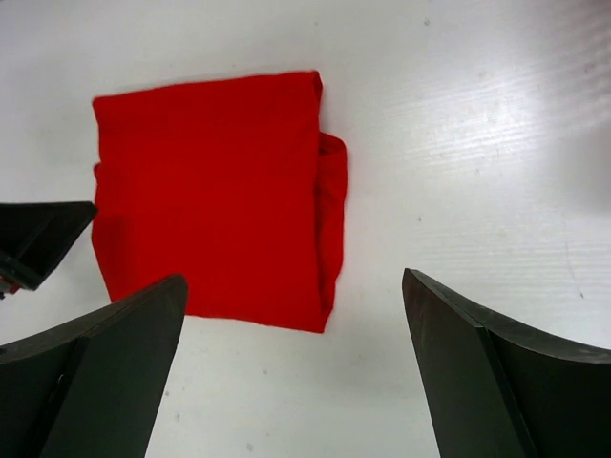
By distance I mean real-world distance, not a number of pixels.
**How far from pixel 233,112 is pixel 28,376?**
~30.1 cm

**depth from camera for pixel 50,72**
~44.1 cm

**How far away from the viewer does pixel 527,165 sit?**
~26.8 cm

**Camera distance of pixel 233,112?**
~33.6 cm

